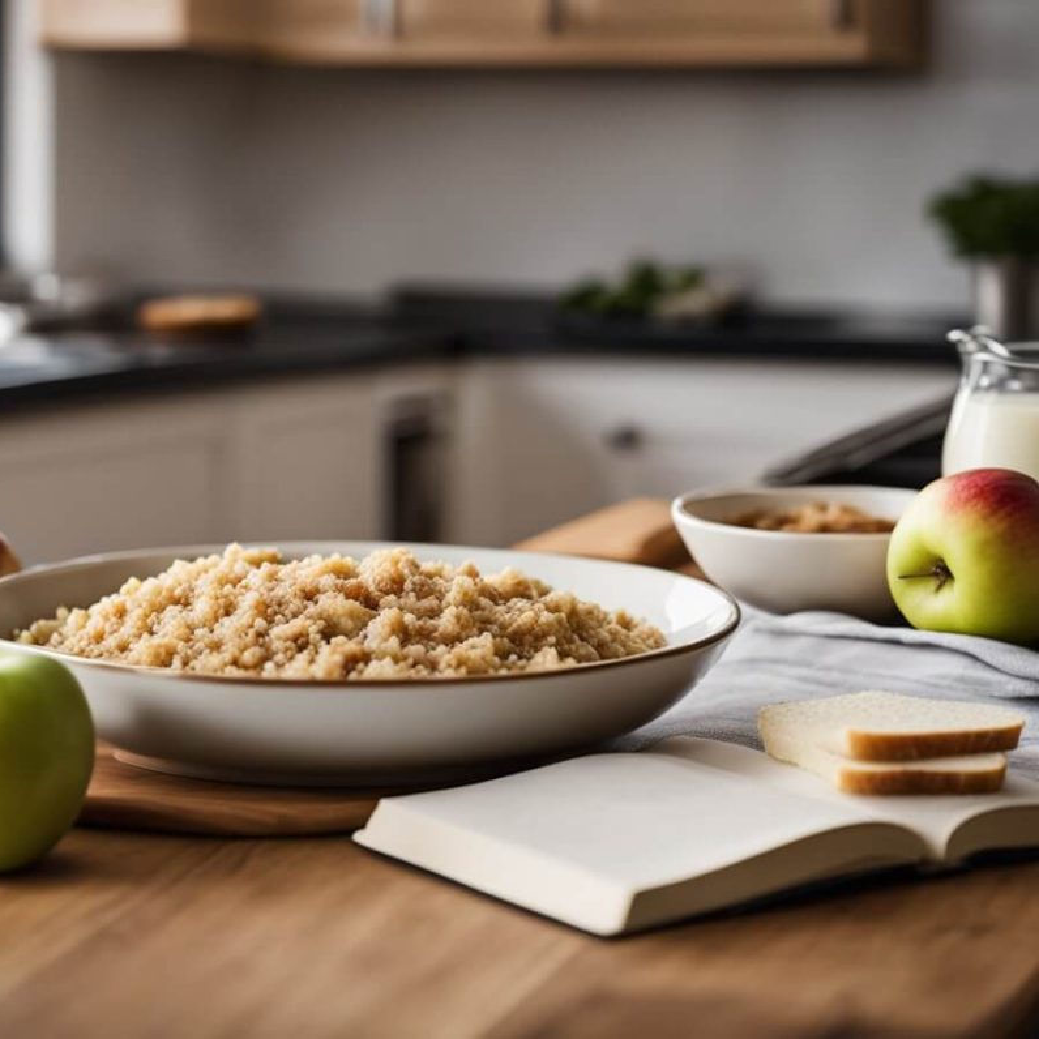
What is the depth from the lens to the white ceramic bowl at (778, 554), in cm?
135.9
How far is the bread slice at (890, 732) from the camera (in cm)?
97.0
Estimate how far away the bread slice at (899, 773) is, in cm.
93.6
